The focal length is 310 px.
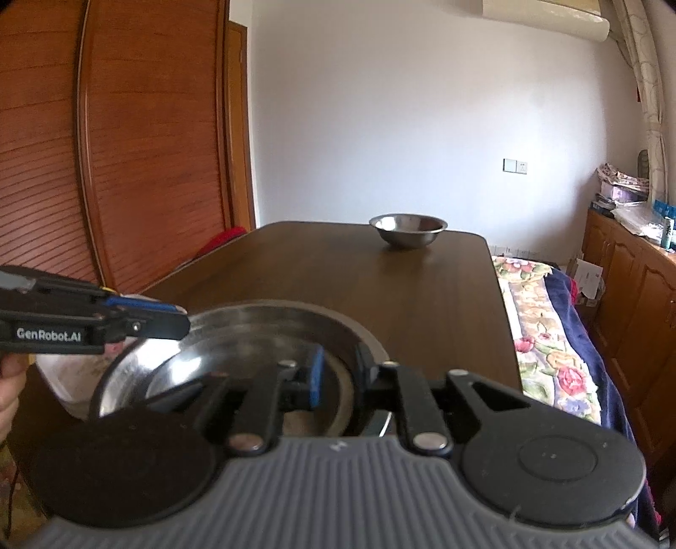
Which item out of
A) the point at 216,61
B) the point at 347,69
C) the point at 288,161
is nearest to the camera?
the point at 216,61

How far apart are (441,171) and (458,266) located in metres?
1.52

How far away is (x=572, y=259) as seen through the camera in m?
1.56

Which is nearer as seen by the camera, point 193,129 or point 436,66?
point 193,129

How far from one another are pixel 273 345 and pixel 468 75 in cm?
193.8

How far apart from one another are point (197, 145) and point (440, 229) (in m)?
1.04

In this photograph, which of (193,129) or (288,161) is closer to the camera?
(193,129)

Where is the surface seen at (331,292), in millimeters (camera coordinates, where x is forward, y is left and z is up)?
(371, 14, -14)

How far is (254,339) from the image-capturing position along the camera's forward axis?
0.17 meters

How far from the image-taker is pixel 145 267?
0.90m

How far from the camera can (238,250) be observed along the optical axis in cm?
50.6

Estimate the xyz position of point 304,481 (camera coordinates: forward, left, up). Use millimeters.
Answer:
(49, 7, -37)

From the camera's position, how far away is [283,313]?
0.18 metres

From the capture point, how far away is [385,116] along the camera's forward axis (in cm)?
171.2

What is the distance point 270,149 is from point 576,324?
2.08 meters

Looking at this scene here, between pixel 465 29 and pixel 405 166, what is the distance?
1008 mm

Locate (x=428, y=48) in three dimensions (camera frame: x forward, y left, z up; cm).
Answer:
(143.9, -51.1, 140.0)

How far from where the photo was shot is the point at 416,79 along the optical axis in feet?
5.09

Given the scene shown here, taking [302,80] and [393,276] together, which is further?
[302,80]

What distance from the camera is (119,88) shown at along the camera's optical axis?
653 mm

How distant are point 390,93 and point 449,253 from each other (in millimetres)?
1610

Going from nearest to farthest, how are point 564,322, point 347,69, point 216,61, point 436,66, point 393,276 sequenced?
point 393,276, point 564,322, point 216,61, point 436,66, point 347,69

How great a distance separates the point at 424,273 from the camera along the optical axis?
1.339ft
